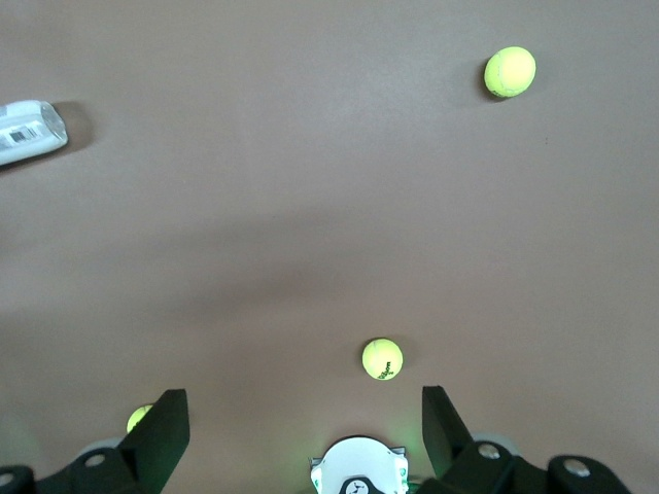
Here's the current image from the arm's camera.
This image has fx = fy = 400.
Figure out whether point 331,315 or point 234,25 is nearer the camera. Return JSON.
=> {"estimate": "point 234,25"}
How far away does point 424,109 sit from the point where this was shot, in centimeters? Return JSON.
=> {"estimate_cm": 60.6}
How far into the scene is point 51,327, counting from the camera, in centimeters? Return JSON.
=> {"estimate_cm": 70.9}
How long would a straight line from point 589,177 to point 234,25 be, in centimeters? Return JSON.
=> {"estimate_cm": 59.4}
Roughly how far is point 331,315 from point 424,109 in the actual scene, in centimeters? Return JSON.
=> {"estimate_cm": 37.0}
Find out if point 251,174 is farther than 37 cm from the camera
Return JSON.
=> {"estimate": true}
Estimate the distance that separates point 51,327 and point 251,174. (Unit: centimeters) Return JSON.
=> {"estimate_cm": 46.3}
